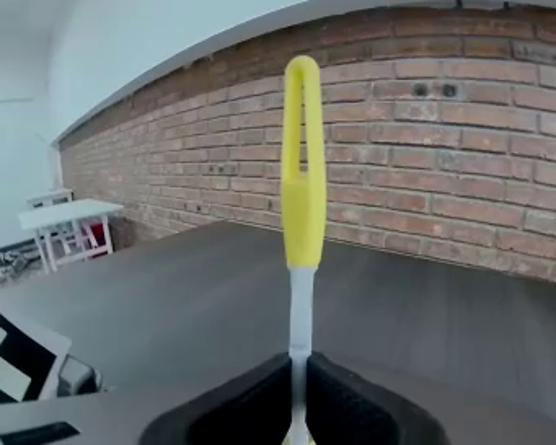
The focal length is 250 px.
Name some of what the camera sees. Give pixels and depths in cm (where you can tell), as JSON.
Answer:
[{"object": "brick wall", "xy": [520, 129], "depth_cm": 39.8}, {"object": "brush", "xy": [300, 168]}]

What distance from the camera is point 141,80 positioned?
1064 mm

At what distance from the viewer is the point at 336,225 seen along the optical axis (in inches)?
28.89

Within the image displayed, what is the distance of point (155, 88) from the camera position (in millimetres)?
1153

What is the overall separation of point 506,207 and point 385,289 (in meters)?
0.372

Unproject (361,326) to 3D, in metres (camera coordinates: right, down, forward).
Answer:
(0.130, 0.167, 0.361)

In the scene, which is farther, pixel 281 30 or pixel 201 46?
pixel 201 46

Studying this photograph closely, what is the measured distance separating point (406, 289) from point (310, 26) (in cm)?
77.6

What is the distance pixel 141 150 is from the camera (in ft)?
4.413

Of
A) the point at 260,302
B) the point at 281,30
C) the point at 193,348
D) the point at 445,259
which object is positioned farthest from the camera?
the point at 281,30

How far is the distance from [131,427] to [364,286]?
0.449 metres

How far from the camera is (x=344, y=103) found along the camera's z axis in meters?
0.640

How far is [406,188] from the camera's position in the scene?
593 mm

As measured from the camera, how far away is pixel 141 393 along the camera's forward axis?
24.6cm

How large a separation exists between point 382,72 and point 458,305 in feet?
1.930

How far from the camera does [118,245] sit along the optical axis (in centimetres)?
189.2

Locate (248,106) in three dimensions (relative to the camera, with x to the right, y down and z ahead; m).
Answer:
(-0.108, -0.409, 0.836)

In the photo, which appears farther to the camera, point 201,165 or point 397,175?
point 201,165
